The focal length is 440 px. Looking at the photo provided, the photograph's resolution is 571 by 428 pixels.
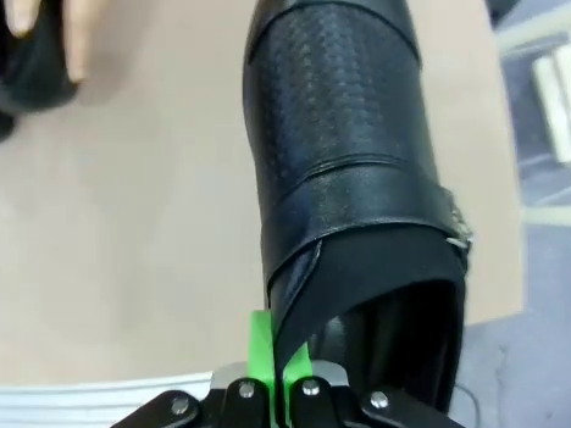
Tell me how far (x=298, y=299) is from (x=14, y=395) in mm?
739

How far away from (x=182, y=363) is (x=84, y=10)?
35.2 cm

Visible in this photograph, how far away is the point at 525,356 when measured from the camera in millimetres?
1338

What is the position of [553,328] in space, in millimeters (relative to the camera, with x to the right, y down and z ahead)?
(942, 401, 1323)

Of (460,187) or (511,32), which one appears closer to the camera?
(460,187)

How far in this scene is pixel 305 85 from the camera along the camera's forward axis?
141mm

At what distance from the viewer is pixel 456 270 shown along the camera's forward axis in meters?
0.12

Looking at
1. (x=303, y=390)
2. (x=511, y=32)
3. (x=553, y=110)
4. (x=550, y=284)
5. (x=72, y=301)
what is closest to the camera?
(x=303, y=390)

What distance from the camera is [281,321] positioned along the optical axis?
0.390 feet

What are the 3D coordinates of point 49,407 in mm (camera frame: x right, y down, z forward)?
(-389, 322, 612)

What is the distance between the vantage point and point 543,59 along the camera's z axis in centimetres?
102.7

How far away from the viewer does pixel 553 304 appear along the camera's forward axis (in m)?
1.31

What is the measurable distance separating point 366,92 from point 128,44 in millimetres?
338

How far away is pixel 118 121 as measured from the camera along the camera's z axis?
1.329ft

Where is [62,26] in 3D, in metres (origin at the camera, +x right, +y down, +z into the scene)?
(-0.178, -0.152, 0.303)

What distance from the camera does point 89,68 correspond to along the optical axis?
399mm

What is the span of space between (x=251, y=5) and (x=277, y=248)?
33.1 centimetres

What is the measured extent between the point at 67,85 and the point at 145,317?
0.793 ft

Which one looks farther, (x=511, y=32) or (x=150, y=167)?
(x=511, y=32)

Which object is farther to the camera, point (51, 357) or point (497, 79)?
point (51, 357)

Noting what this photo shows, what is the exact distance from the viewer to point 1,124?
0.38 meters

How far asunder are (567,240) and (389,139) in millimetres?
1477

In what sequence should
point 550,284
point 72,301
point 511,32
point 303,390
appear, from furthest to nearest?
point 550,284 → point 511,32 → point 72,301 → point 303,390
